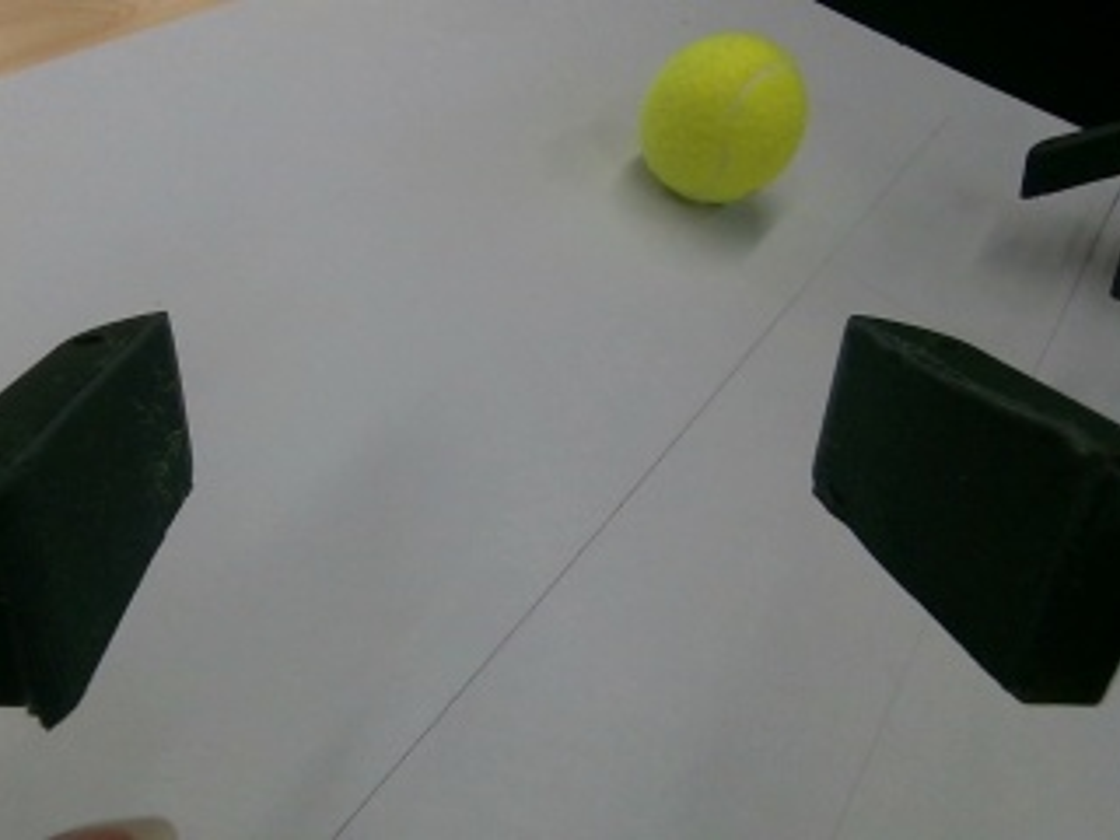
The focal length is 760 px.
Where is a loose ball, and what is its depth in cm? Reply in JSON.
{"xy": [722, 117], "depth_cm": 29.2}
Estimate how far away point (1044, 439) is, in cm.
6.8
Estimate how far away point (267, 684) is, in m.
0.185
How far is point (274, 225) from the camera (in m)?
0.284
